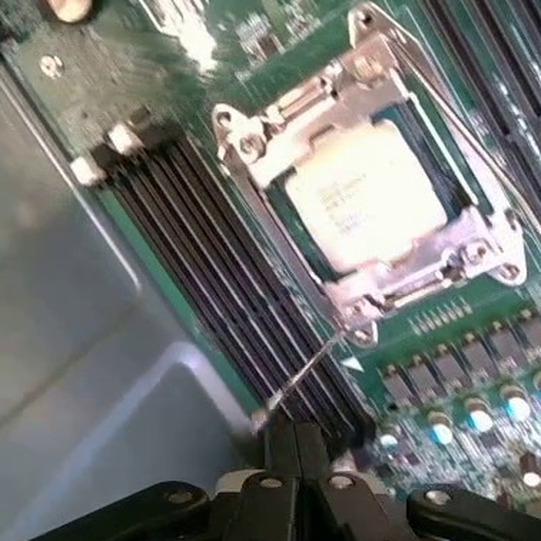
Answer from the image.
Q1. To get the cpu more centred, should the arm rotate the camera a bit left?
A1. no

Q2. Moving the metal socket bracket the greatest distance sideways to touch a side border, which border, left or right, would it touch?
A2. left

